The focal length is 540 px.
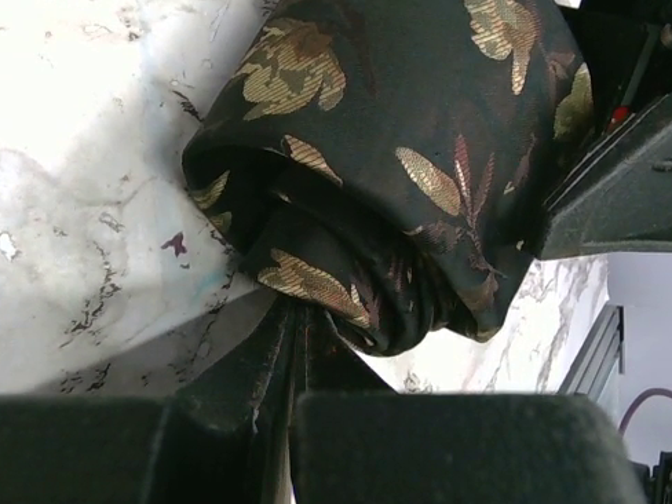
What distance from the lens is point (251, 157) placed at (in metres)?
0.121

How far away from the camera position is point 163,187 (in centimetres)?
12.5

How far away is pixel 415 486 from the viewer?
0.032 meters

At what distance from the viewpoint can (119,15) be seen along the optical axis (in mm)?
113

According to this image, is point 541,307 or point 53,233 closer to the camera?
point 53,233

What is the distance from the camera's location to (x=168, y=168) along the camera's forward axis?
126 millimetres

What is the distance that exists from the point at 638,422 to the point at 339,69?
743 mm

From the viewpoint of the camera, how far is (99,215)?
0.368 ft

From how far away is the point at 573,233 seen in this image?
12.9 centimetres

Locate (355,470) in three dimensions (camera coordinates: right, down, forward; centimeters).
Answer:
(0.1, 1.3, 3.2)

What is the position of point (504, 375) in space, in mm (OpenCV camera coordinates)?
(104, 76, 336)

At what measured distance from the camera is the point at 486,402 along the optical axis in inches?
1.38

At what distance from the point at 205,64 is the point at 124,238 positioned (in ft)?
0.161

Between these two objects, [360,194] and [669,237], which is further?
[669,237]

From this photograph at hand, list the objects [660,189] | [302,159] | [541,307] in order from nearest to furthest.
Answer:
[302,159] < [660,189] < [541,307]

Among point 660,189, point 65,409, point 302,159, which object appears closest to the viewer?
point 65,409

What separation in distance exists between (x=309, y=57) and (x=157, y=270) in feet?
0.194

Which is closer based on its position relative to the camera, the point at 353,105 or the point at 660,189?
the point at 353,105

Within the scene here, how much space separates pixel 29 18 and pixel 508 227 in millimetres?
109

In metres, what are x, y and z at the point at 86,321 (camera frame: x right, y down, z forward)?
(-0.052, 0.014, 0.111)

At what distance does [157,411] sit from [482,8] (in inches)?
4.21

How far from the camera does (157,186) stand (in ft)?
0.405

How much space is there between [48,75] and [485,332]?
113 millimetres
